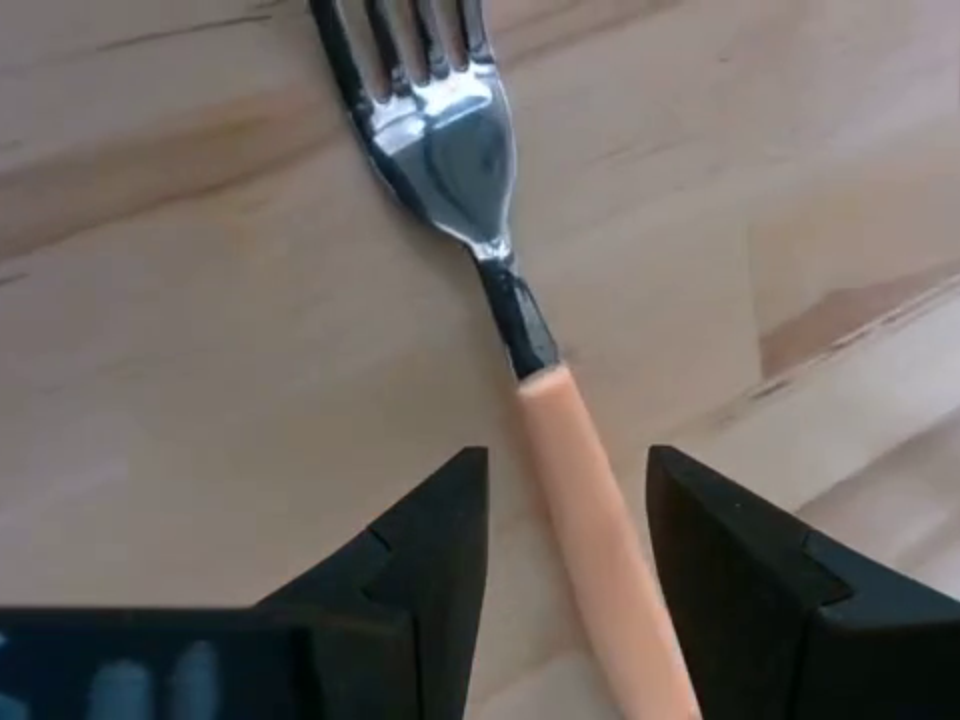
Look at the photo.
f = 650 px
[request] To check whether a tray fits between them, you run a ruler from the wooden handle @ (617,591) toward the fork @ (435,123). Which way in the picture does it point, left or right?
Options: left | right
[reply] left
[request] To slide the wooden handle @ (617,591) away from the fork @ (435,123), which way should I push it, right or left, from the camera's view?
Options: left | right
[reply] right
